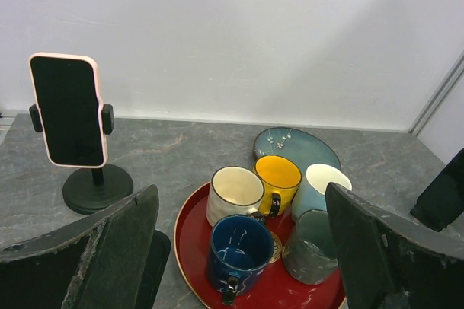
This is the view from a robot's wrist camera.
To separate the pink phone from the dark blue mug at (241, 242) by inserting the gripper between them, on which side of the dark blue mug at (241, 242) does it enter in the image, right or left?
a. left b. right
a.
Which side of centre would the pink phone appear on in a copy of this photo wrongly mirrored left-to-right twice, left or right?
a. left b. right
a.
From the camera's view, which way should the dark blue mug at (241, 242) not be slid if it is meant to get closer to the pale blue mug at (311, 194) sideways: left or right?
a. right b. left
b.
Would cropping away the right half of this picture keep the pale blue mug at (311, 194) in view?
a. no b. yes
a.
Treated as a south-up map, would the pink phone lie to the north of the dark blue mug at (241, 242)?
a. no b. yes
a.
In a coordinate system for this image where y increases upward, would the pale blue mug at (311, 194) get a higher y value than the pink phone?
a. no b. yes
a.
